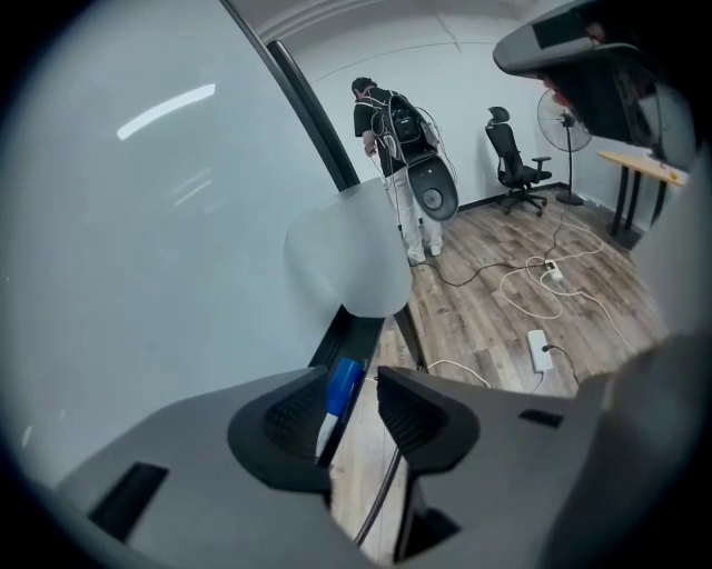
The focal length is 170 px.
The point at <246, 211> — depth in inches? 4.0 in.
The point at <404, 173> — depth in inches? 43.6 in.
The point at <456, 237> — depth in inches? 65.1 in.
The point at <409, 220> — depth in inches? 55.1 in.
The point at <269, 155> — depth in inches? 4.3 in.
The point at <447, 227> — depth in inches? 73.4 in.
